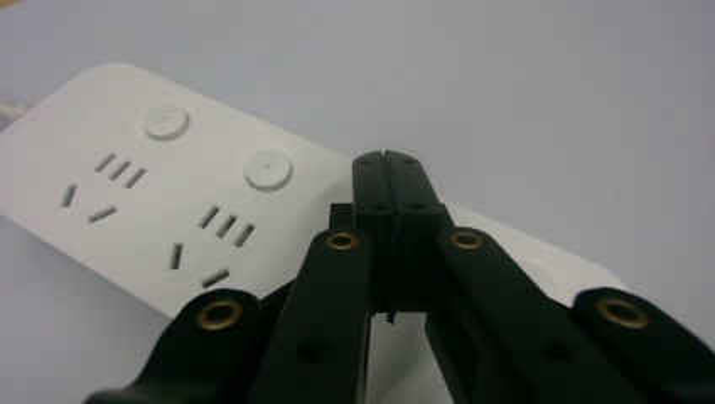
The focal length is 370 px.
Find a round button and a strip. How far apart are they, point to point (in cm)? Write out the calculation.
Round button: pixel (268, 169), depth ≈ 11.8 cm
Strip: pixel (75, 137), depth ≈ 12.5 cm
Offset in the image plane ≈ 7.0 cm
Depth offset = 12.5 - 11.8 = 0.7 cm
Straight-line distance = √(offset in the image plane² + depth offset²) = √(7.0² + 0.7²) = 7.0 cm
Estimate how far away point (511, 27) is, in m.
0.206
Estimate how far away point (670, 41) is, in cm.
20.1
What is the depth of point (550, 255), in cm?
10.6
